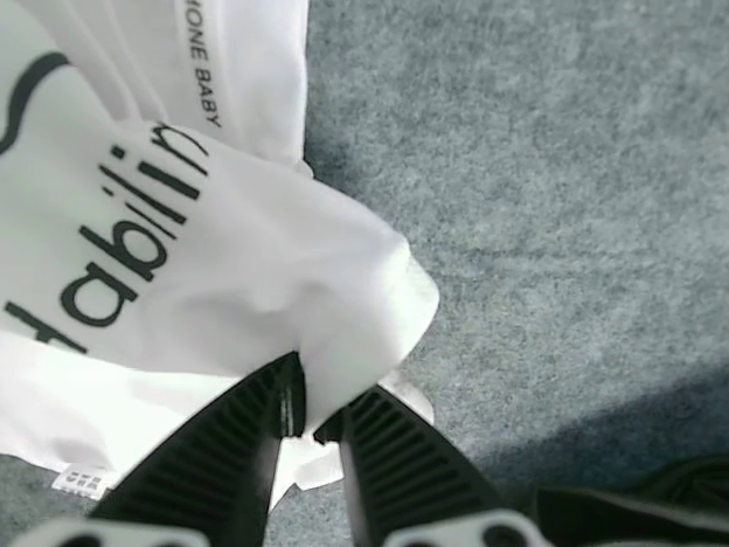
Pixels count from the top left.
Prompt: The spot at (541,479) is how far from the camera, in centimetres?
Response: The depth is 19.4 centimetres.

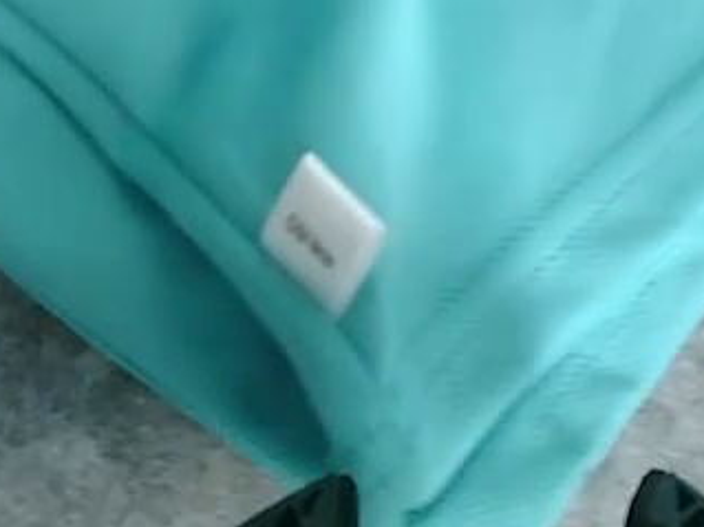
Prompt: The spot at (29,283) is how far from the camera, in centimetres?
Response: The depth is 14.9 centimetres.

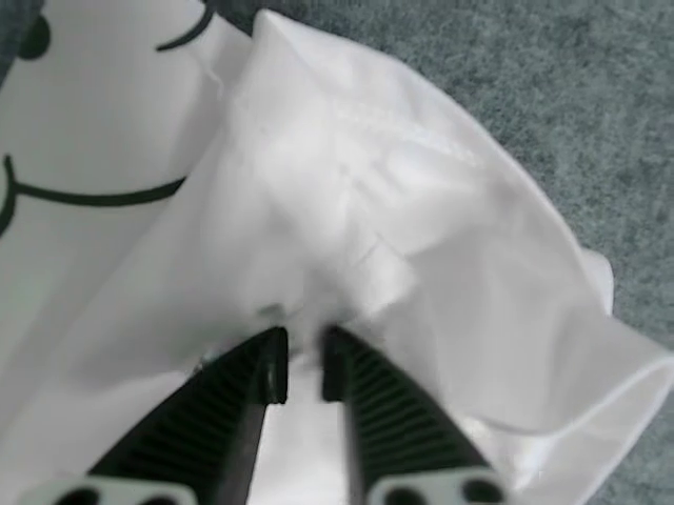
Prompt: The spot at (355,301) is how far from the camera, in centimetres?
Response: The depth is 14.0 centimetres.

